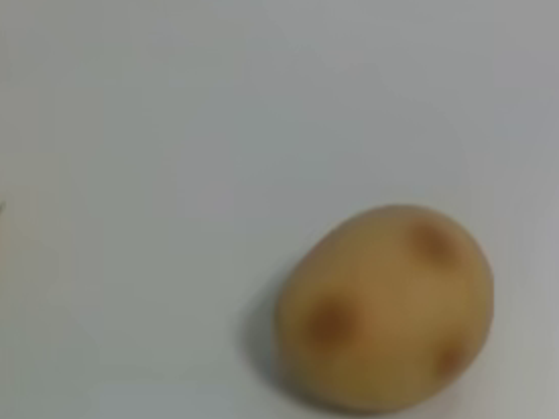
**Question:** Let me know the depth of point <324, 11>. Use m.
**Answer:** 0.550

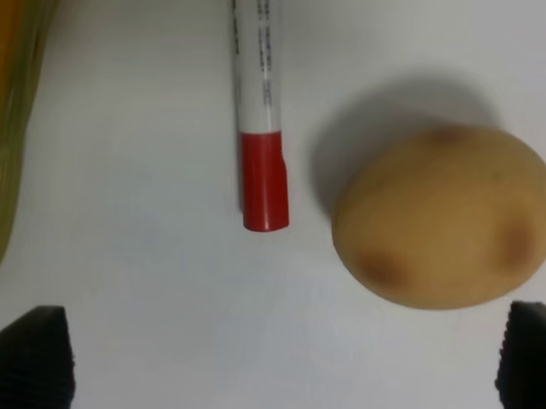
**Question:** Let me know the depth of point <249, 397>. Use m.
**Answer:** 0.256

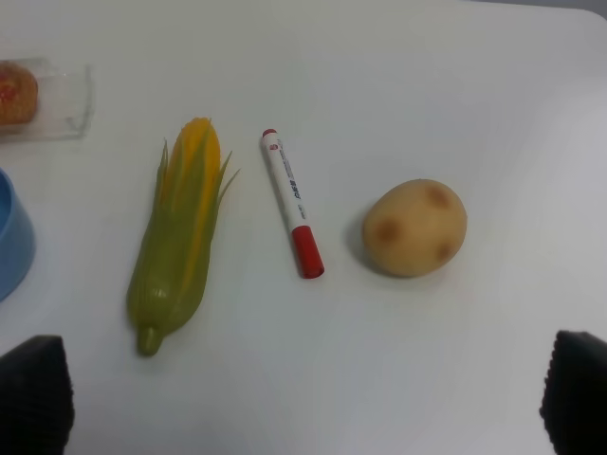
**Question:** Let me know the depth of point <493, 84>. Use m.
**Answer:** 0.539

